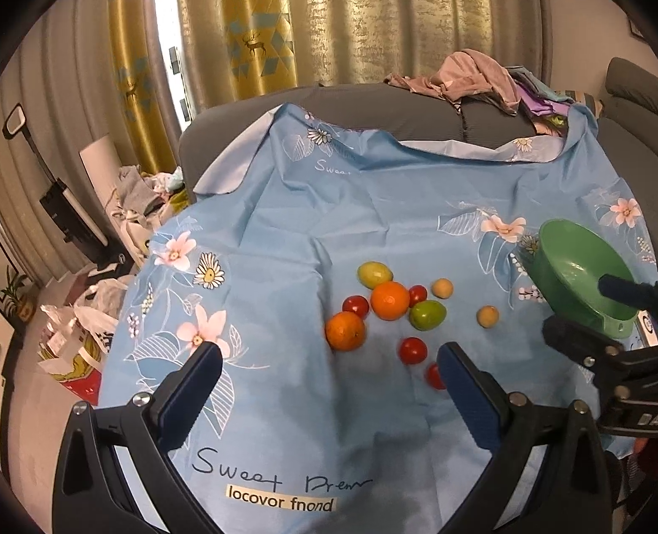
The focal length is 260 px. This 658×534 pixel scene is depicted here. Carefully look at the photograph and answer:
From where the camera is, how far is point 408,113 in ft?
1.817

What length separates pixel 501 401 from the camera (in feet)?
0.201

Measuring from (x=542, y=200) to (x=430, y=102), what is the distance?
1.267 feet

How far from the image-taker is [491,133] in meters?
0.549

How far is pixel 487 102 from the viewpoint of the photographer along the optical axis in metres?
0.532

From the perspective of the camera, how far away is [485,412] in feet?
0.206

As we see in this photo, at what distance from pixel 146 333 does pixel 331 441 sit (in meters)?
0.289

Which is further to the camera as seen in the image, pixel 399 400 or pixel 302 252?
pixel 302 252

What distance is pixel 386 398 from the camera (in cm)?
22.8

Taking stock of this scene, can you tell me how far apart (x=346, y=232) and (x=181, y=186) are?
533 millimetres

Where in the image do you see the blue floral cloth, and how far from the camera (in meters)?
(290, 214), 0.465 meters

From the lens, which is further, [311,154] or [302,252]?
[311,154]

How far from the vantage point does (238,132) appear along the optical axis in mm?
541

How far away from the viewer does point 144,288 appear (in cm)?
35.1

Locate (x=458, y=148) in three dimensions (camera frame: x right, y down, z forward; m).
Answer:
(0.335, -0.310, 0.562)

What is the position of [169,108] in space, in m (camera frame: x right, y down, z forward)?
(-0.617, -0.615, 0.714)

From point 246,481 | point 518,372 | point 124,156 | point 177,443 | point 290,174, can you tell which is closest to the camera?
point 177,443

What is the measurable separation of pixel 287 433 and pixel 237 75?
1.137 meters
